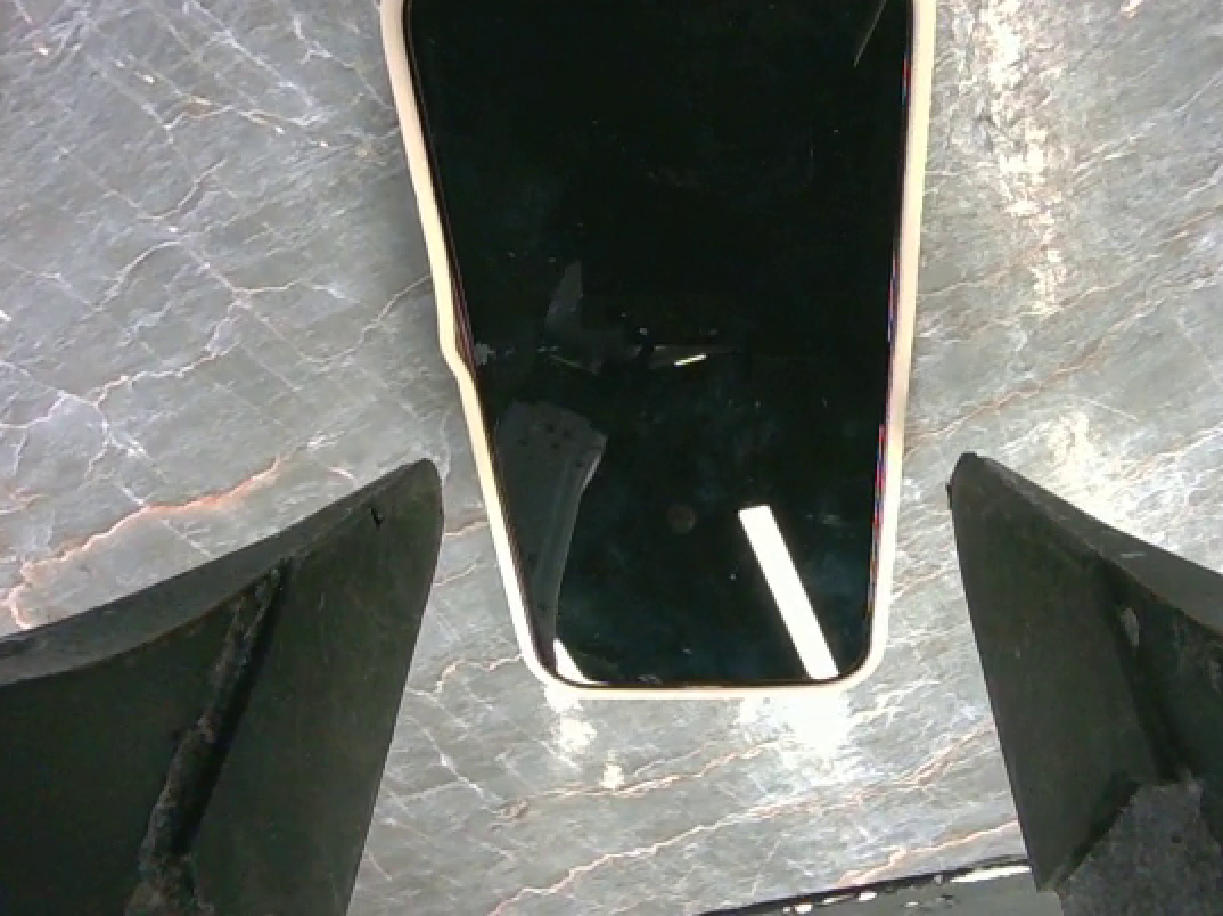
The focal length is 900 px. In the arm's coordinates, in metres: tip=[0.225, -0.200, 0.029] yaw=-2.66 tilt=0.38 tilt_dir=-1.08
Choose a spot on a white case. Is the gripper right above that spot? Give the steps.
White case: at (672, 292)
Spot straight below the gripper: (696, 443)
Error right in the image ≈ -0.004 m
Error up in the image ≈ 0.029 m
Image right, in the arm's axes = (cos(yaw), sin(yaw)) = (cos(-2.66), sin(-2.66)) = (-0.886, -0.463)
Image up, in the arm's axes = (-sin(yaw), cos(yaw)) = (0.463, -0.886)
Move = error right × image right + error up × image up = -0.004 × (-0.886, -0.463) + 0.029 × (0.463, -0.886) = (0.017, -0.024) m
New position = tip + move = (0.225, -0.200) + (0.017, -0.024) = (0.242, -0.224) m
Length of the move = √(0.017² + (-0.024)²) = 0.029 m
Lined up (within 0.02 m)? 0.029 ≥ 0.02, so no
